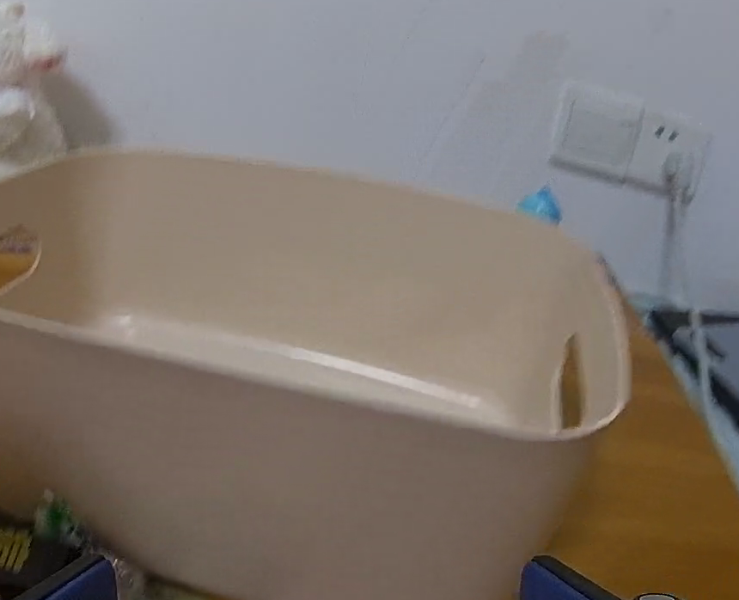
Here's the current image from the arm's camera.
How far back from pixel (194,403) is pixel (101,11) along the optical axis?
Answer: 0.427 metres
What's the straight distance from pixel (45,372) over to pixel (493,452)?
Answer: 0.133 metres
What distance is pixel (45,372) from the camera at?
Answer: 0.178 metres
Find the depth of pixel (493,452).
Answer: 0.158 metres
